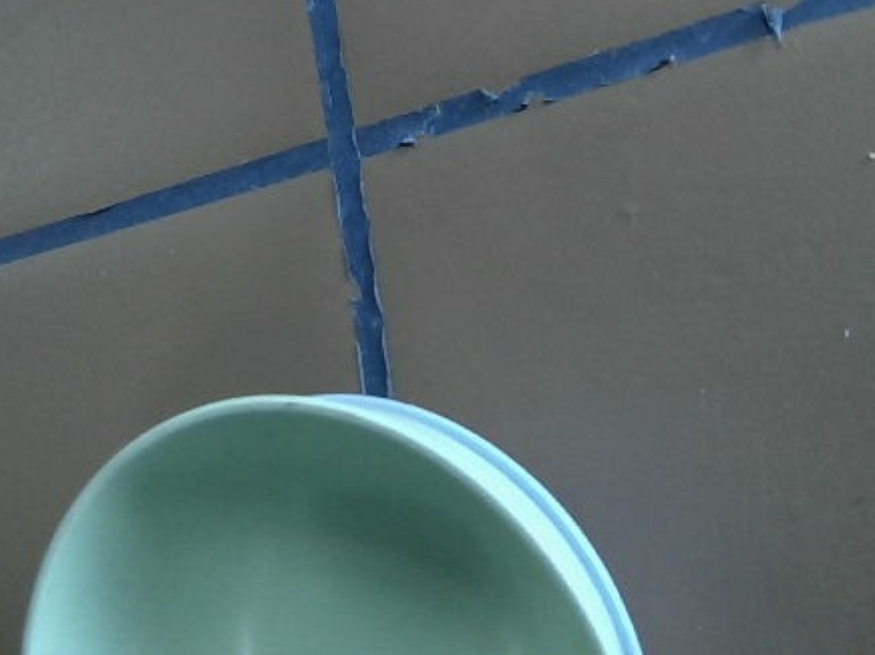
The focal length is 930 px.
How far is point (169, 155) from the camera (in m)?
0.32
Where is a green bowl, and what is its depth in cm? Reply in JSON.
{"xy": [276, 545], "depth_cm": 24.8}
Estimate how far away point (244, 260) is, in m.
0.30
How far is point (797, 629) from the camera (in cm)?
22.4
